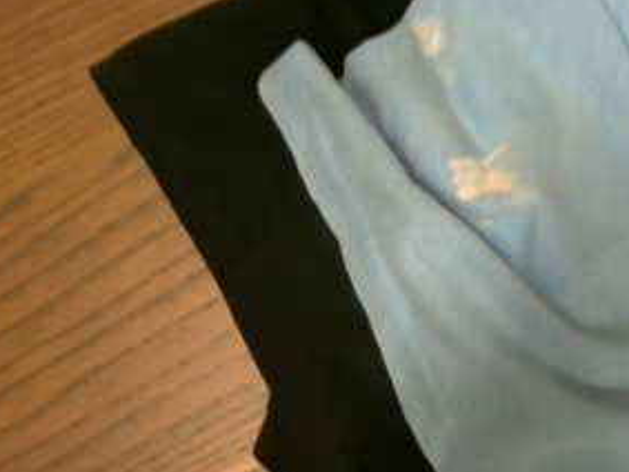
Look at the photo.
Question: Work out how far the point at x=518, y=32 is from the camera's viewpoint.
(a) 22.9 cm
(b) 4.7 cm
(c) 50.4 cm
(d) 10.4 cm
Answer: a

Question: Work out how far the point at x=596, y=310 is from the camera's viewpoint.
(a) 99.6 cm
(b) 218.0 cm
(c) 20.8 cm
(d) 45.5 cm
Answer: c

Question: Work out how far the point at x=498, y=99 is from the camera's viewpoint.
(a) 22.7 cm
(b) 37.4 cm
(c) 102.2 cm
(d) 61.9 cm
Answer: a

